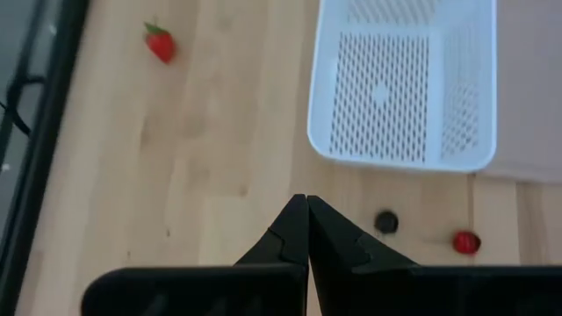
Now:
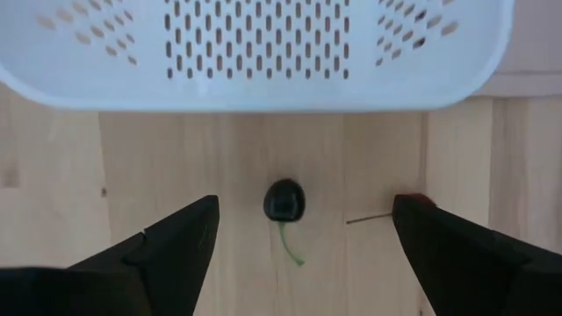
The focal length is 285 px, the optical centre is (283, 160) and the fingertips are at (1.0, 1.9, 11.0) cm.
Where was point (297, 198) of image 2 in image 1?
[394, 221]
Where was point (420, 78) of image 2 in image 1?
[462, 163]
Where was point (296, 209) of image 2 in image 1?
[394, 226]
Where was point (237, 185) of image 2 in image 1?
[359, 211]
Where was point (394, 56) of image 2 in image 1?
[451, 153]
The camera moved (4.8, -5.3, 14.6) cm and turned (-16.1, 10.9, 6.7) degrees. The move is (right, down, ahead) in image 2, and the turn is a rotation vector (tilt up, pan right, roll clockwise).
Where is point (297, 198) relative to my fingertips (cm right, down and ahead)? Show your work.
Match in image 1: (394, 221)
Lens distortion: small
With the camera's turn undone = (394, 221) rotated by (16.1, -10.9, -6.7) degrees = (335, 129)
Parallax in y = 129 - 198 = -69 px
Pixels from centre = 129 - 160 = -31 px
Depth = (focal length * move down - pixels from centre * move ahead) / parallax = (285 * (-5.3) - (-31) * 14.6) / (-69) = (-1510.5 - (-452.6)) / (-69) = -1057.9 / (-69) = 15.3 cm
Right of the camera = (x - centre x) * depth / focal length = (297 - 283) * 15.3 / 285 = 0.8 cm
Down from the camera = (y - centre y) * depth / focal length = (198 - 160) * 15.3 / 285 = 2.0 cm
From the fingertips = (right, down, depth) - fingertips = (0.8, 2.0, 15.3) - (1.0, 1.9, 11.0) = (-0.2, 0.1, 4.3) cm
Between the fingers? no
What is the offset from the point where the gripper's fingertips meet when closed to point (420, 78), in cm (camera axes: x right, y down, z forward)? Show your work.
Match in image 1: (462, 163)
Lens distortion: small, but the parallax is too slight for a reliable depth
Depth ≈ 10.9 cm
Right of the camera = (x - centre x) * depth / focal length = (420 - 283) * 10.9 / 285 = 5.2 cm
Down from the camera = (y - centre y) * depth / focal length = (78 - 160) * 10.9 / 285 = -3.1 cm
From the fingertips = (right, down, depth) - fingertips = (5.2, -3.1, 10.9) - (1.0, 1.9, 11.0) = (4.2, -5.0, -0.1) cm
Between the fingers? no
